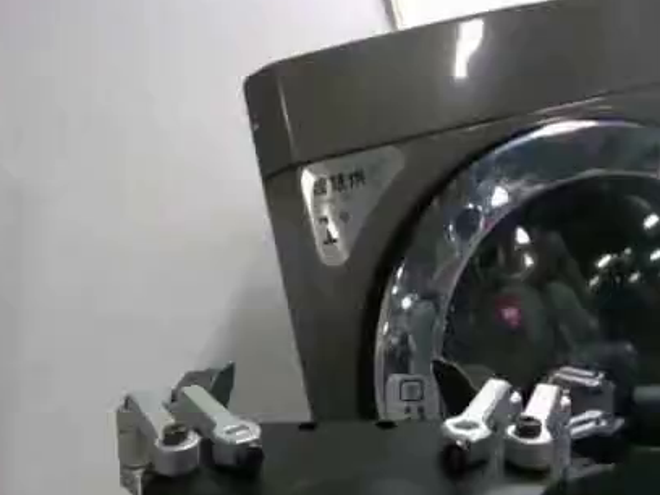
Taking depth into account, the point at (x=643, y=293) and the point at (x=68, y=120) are 1.4m apart.
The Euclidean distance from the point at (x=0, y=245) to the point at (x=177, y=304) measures 0.5m.
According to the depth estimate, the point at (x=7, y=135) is 1.4m from the camera.
